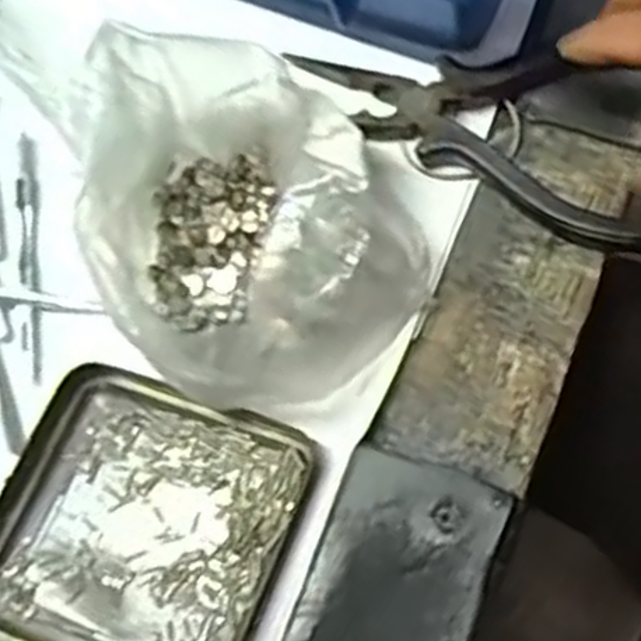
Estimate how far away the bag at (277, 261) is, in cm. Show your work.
Edge pixels: (251, 42), (251, 408)
Physical span ≈ 12.5 cm
Apparent span = 408 − 42 = 366 px
Focal length ≈ 970 px
Distance from the camera = focal length × physical span ÷ apparent span = 970 × 12.5 ÷ 366 = 33.1 cm
